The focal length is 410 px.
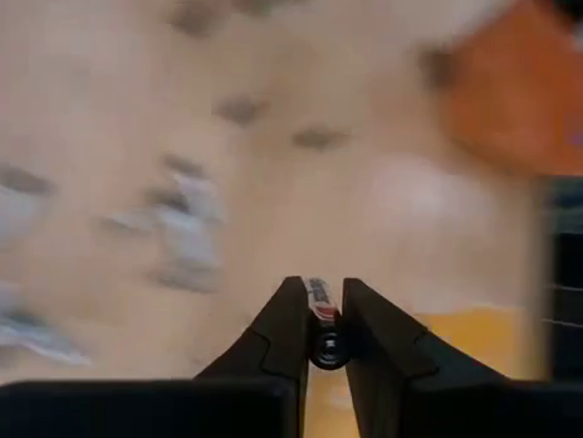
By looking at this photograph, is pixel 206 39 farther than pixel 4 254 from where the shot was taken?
Yes

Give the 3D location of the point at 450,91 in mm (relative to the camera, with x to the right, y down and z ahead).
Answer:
(166, -133, 424)

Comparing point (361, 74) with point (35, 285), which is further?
point (361, 74)

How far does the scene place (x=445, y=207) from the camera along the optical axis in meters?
0.429

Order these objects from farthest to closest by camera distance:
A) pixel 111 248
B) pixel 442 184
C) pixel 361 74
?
pixel 442 184
pixel 361 74
pixel 111 248

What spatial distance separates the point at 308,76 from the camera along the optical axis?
0.341 metres

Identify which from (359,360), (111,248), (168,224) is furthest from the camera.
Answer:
(168,224)

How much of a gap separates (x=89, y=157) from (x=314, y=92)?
0.609 feet

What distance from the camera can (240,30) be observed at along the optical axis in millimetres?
308

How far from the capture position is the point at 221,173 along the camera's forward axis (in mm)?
289

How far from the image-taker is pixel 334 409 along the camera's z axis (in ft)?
1.051

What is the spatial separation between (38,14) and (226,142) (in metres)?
0.131

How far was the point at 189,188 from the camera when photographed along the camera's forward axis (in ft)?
0.893

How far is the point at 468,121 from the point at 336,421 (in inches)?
12.28

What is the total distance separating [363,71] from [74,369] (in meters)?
0.328

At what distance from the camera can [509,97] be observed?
1.363 ft

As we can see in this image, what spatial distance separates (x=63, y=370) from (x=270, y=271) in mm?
144

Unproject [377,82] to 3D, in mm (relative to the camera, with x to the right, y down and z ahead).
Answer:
(82, -129, 387)

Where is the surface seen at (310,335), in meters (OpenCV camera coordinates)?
(0.004, 0.025, 0.086)

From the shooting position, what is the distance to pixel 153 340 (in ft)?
0.827

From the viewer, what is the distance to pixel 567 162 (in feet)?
1.479

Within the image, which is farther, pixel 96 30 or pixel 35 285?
pixel 96 30

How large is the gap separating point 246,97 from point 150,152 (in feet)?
0.286
